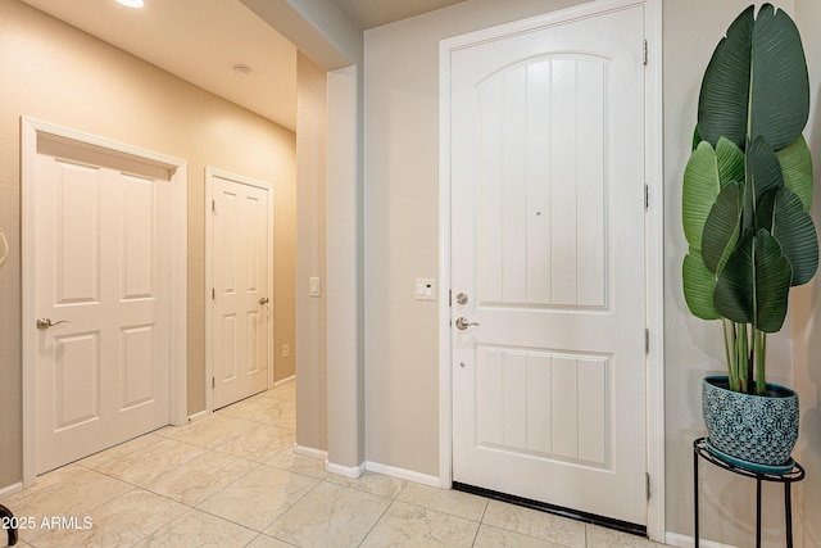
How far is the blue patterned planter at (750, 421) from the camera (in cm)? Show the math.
Opposite edges: (702, 418), (799, 418)
Physical span: about 29.8 cm
Span in the image = 799 - 702 = 97 px
Focal length: about 370 px
Depth = focal length * physical span / span in the image = 370 * 29.8 / 97 = 113.7 cm
